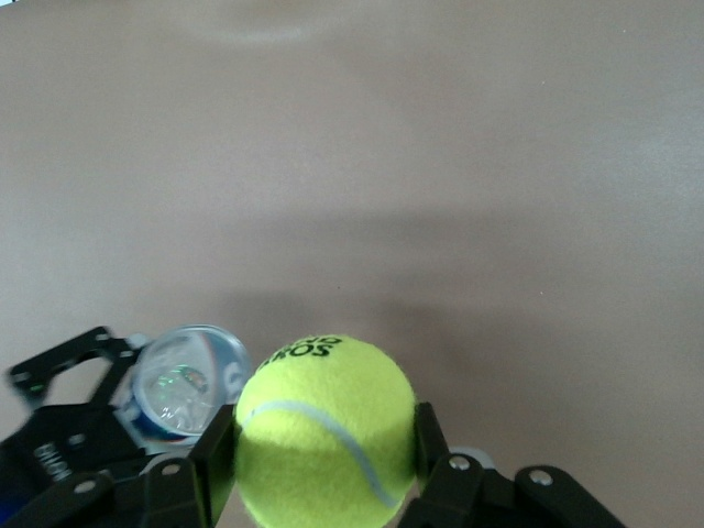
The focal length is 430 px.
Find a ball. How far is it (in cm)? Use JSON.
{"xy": [326, 411], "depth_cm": 12.4}
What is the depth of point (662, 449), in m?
0.367
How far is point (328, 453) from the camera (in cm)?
12.1
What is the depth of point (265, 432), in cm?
12.5
